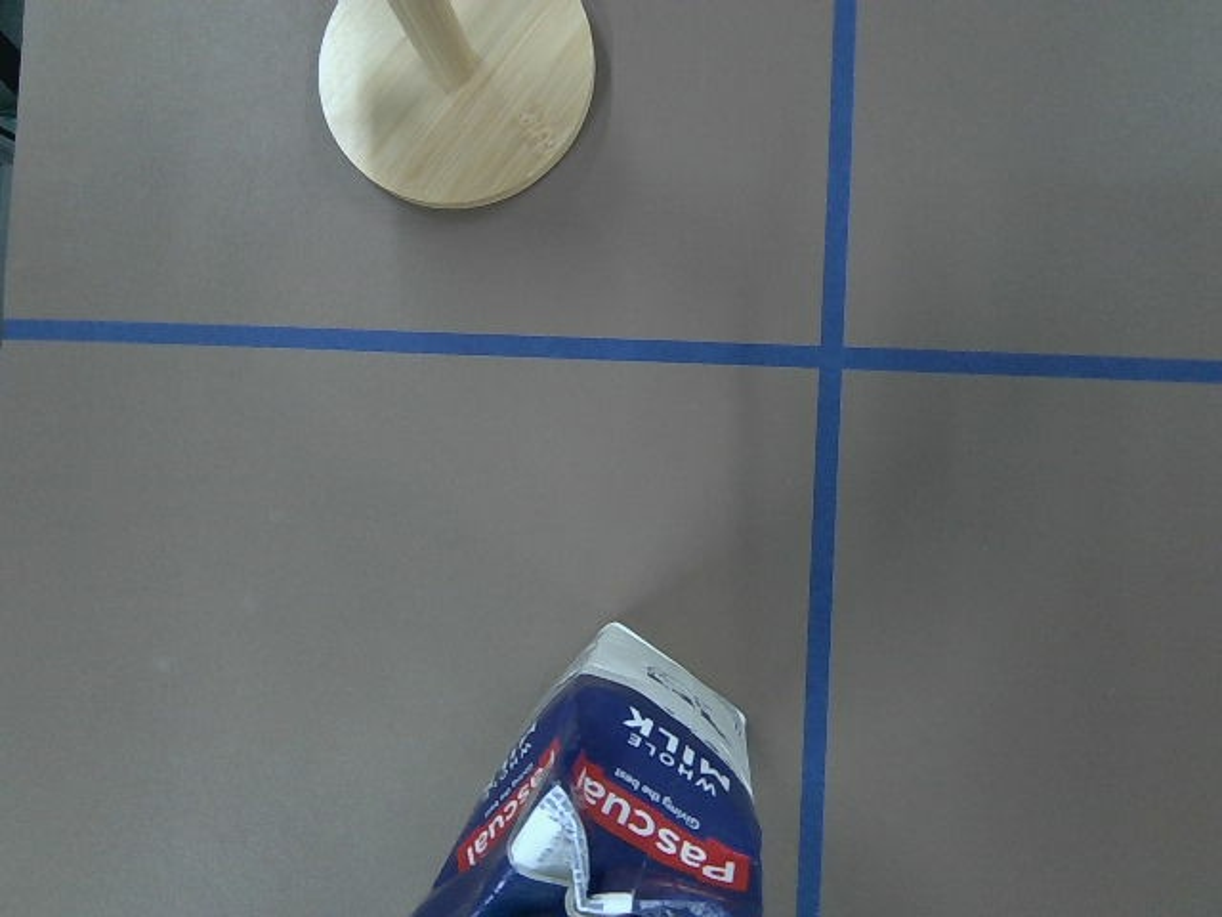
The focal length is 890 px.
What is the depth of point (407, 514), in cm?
40.7
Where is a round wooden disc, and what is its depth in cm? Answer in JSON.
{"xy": [472, 144], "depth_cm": 39.8}
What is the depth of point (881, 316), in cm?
39.3
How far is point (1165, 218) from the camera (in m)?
0.385
